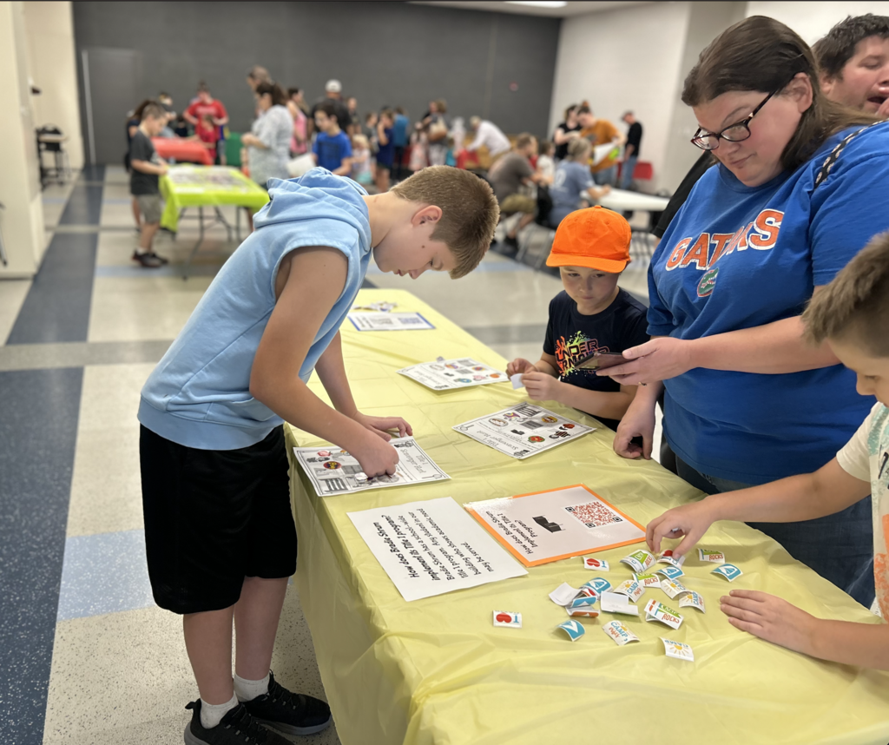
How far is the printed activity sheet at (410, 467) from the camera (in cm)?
135.1
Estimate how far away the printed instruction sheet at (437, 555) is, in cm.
109.8
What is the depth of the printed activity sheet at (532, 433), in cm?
158.6
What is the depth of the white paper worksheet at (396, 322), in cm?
237.1
